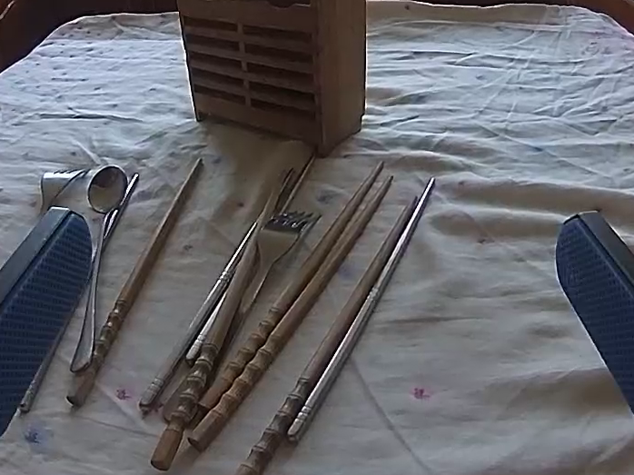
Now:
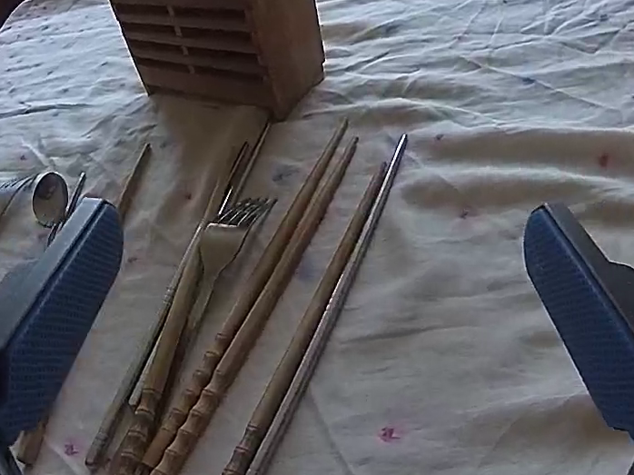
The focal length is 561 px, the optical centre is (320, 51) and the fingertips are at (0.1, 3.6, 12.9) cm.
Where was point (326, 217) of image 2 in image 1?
[365, 232]
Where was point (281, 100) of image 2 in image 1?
[325, 140]
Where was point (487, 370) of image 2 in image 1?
[500, 350]
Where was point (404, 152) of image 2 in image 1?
[432, 191]
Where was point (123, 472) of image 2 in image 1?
[182, 410]
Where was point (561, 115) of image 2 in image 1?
[564, 177]
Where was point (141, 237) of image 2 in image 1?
[196, 231]
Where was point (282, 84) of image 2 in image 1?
[329, 127]
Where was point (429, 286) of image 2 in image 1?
[452, 288]
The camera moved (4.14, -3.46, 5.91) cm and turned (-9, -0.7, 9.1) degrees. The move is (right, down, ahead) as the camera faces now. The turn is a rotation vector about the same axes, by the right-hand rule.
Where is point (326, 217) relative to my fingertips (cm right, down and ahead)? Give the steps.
Same point in image 1: (365, 232)
Lens distortion: small
Without the rotation = (365, 232) rotated by (9, 0.7, -9.1) degrees = (390, 130)
Shift in y = 130 - 217 = -87 px
Pixels from centre = 130 - 51 = 79 px
Depth = (focal length * move down - pixels from centre * move ahead) / shift = (561 * (-3.46) - 79 * 5.91) / (-87) = (-1941.06 - 466.89) / (-87) = -2407.95 / (-87) = 27.7 cm
Right of the camera ~ 0.3 cm
Down from the camera ~ 8.5 cm
From the fingertips = (right, down, depth) - fingertips = (0.3, 8.5, 27.7) - (0.1, 3.6, 12.9) = (0.2, 4.9, 14.8) cm
Between the fingers? no
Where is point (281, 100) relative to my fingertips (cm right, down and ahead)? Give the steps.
Same point in image 1: (325, 140)
Lens distortion: small
Without the rotation = (325, 140) rotated by (9, 0.7, -9.1) degrees = (339, 49)
Shift in x = 339 - 281 = 58 px
Pixels from centre = 339 - 320 = 19 px
Depth = (focal length * move right - pixels from centre * move ahead) / shift = (561 * 4.14 - 19 * 5.91) / 58 = (2322.54 - 112.29) / 58 = 2210.25 / 58 = 38.1 cm
Right of the camera = (x - centre x) * depth / focal length = (281 - 320) * 38.1 / 561 = -2.6 cm
Down from the camera = (y - centre y) * depth / focal length = (100 - 51) * 38.1 / 561 = 3.3 cm
From the fingertips = (right, down, depth) - fingertips = (-2.6, 3.3, 38.1) - (0.1, 3.6, 12.9) = (-2.7, -0.3, 25.2) cm
Between the fingers? no
